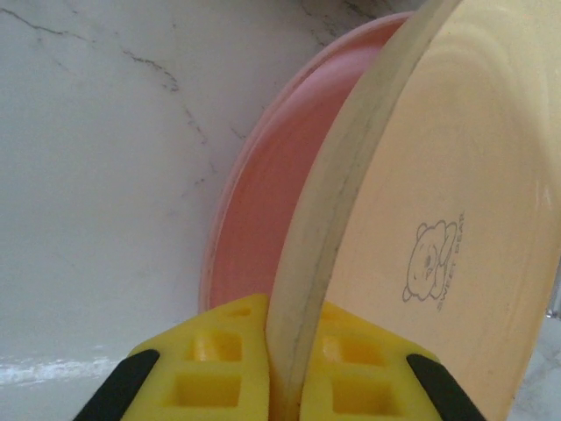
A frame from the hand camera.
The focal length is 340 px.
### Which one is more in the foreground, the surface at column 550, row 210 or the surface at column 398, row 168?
Between the surface at column 550, row 210 and the surface at column 398, row 168, the one that comes first in depth is the surface at column 398, row 168.

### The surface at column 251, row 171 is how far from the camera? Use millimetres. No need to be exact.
From where the picture was taken, the surface at column 251, row 171 is about 125 millimeters away.

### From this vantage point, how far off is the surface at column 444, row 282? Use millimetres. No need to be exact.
The surface at column 444, row 282 lies at roughly 148 millimeters from the camera.

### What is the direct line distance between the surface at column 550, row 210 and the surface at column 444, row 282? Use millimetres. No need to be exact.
Measured point to point, the surface at column 550, row 210 and the surface at column 444, row 282 are 81 millimeters apart.

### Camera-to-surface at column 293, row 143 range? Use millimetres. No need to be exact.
The surface at column 293, row 143 appears at a camera distance of 129 millimeters.

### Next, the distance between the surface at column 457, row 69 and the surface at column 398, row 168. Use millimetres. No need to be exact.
Straight-line distance, the surface at column 457, row 69 to the surface at column 398, row 168: 38 millimeters.

